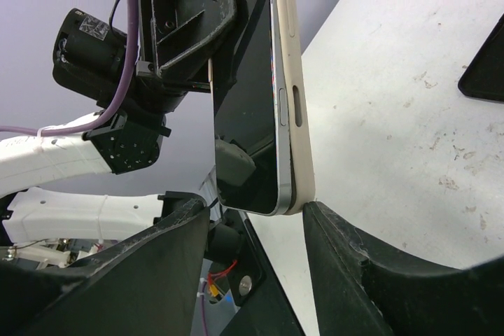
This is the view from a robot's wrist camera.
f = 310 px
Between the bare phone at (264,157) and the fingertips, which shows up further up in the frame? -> the bare phone at (264,157)
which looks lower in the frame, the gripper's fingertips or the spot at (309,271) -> the spot at (309,271)
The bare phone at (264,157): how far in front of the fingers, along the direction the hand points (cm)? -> 1.5cm
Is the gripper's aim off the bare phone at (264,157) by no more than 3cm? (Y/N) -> Y
